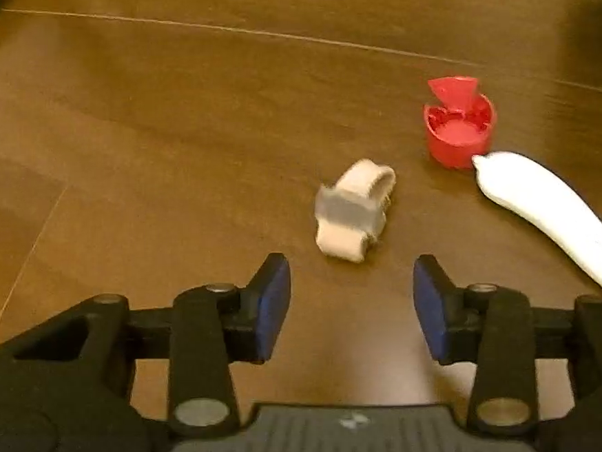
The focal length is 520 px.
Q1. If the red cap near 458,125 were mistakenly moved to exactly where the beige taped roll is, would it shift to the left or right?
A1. Left.

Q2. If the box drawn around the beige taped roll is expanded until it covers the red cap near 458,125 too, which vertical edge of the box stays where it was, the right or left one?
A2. Left.

